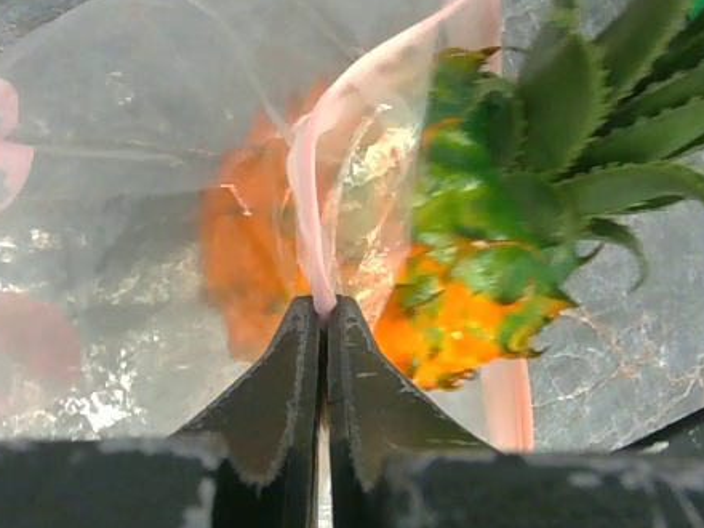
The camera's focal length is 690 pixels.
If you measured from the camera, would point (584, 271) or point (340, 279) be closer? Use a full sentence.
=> Point (584, 271) and point (340, 279) differ in depth, and the closer of them is point (340, 279).
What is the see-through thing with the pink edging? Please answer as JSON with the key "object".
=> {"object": "plastic bag"}
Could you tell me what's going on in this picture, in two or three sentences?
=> A dark two-fingered gripper is pinching the pink edge of a clear plastic bag. An orange and green toy pineapple lies partly inside the bag, with its leafy top sticking out. It all rests on a gray, marble-patterned surface.
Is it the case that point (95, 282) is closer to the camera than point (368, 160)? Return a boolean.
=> False
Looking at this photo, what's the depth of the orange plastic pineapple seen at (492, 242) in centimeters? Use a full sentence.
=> The distance between the lens and the orange plastic pineapple seen at (492, 242) is 16.1 cm.
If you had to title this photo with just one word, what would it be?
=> Pineapple
